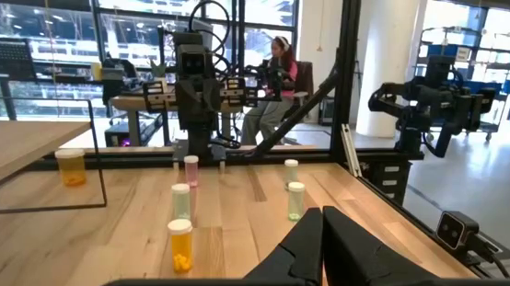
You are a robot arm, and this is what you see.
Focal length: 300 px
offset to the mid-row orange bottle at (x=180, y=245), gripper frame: left: 14 centimeters / down: 15 centimeters / forward: 20 centimeters
